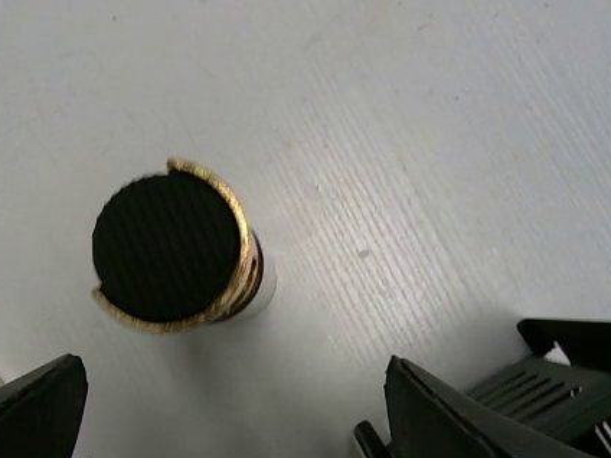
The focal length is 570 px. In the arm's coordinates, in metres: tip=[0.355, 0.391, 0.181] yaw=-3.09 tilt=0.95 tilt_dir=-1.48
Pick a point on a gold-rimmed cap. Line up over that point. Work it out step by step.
Gold-rimmed cap: at (244, 284)
Going straight down, the gripper lands at: (265, 355)
Offset right in the image ~ 0.002 m
Offset up in the image ~ 0.022 m
Image right, in the arm's axes = (cos(yaw), sin(yaw)) = (cos(-3.09), sin(-3.09)) = (-0.999, -0.052)
Image up, in the arm's axes = (-sin(yaw), cos(yaw)) = (0.052, -0.999)
Move = offset right * image right + offset up * image up = 0.002 * (-0.999, -0.052) + 0.022 * (0.052, -0.999) = (-0.001, -0.022) m
Goal = tip + move = (0.355, 0.391) + (-0.001, -0.022) = (0.354, 0.369) m
Length of the move = sqrt((-0.001)**2 + (-0.022)**2) = 0.022 m
Lined up before moving (within 0.02 m)? 0.022 >= 0.02, so no
